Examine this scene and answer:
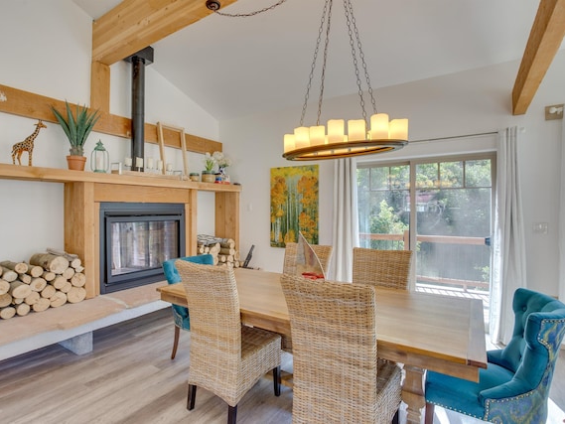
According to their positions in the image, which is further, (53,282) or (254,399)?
(53,282)

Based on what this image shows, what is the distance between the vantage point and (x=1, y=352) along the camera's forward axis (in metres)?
2.18

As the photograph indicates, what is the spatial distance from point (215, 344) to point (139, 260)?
2.34 metres

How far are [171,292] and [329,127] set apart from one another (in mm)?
1573

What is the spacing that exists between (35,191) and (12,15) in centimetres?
164

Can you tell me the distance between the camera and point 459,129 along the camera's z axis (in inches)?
135

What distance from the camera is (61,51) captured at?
10.4 feet

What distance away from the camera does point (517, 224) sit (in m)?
3.11

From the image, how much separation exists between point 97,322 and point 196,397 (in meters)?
1.23

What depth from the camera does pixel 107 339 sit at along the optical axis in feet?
10.2

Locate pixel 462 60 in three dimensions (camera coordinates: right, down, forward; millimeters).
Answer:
(1812, -1538, 3256)

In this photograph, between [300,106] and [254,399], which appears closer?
[254,399]

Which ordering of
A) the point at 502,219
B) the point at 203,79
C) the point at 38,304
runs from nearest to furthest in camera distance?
1. the point at 38,304
2. the point at 502,219
3. the point at 203,79

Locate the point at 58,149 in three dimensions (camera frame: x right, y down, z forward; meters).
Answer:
(-2.34, -0.65, 3.16)

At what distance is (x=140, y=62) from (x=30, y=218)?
2.13 m

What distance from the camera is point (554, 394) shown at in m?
2.33

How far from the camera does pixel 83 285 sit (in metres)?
2.99

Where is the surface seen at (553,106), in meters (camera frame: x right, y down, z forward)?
(2.51, -0.98, 3.03)

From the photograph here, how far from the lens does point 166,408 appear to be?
6.74 ft

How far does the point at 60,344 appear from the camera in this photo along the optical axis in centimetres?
295

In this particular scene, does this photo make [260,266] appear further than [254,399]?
Yes

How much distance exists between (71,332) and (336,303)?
2417 millimetres

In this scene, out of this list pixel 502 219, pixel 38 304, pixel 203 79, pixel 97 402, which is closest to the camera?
pixel 97 402
